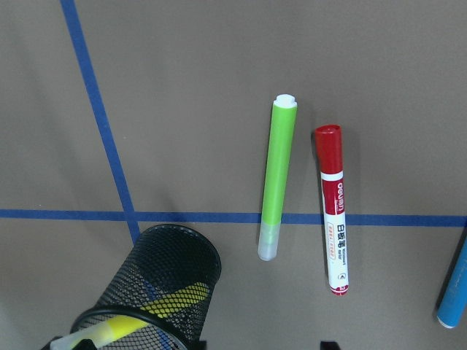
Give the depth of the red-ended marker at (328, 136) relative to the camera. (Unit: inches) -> 8.6
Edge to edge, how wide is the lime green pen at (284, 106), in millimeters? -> 15
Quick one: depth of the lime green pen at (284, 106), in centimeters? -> 21.6
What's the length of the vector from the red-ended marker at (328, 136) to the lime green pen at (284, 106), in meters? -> 0.035
